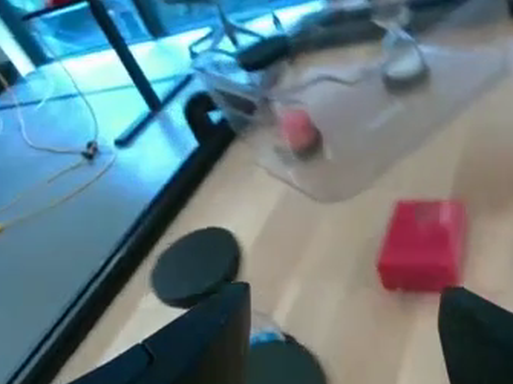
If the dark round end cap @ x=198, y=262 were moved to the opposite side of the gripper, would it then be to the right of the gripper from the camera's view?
Yes.

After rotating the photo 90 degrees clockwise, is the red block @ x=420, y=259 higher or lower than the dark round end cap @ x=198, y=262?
Lower.

